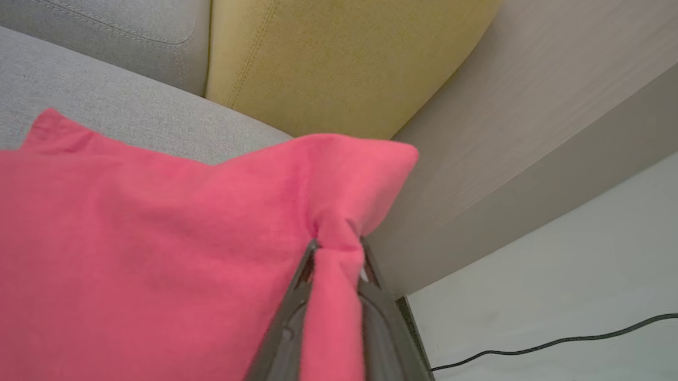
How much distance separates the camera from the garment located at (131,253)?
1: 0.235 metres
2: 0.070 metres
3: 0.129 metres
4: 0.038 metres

3

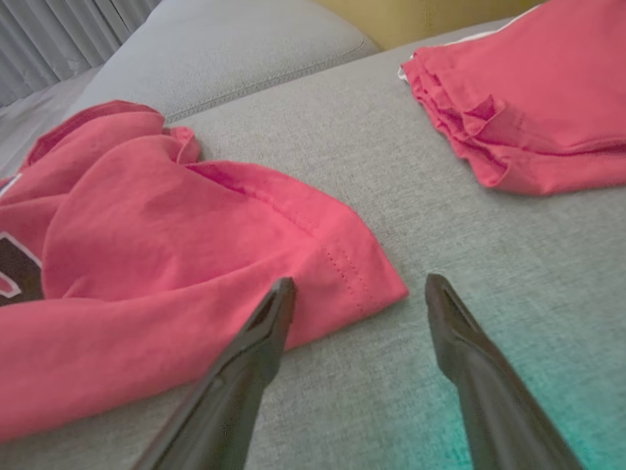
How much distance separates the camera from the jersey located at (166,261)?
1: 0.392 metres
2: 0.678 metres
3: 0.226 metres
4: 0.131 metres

4

